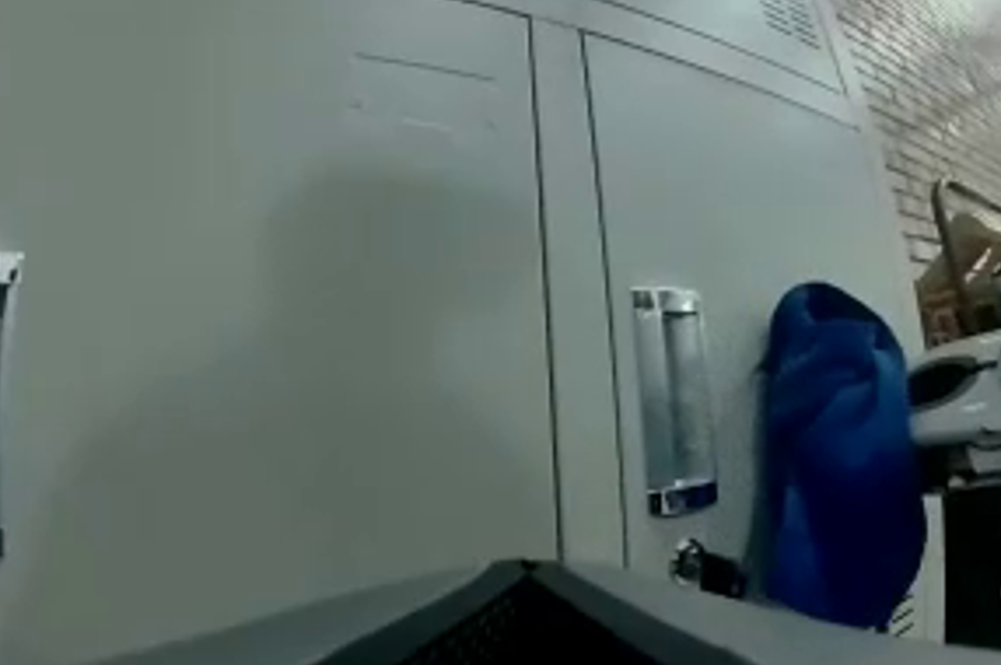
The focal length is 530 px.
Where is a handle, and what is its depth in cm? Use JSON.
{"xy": [666, 404], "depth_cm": 24.1}
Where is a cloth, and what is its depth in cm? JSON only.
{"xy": [838, 460], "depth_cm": 20.7}
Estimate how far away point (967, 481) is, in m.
0.180
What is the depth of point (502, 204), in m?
0.228
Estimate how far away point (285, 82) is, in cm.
19.9
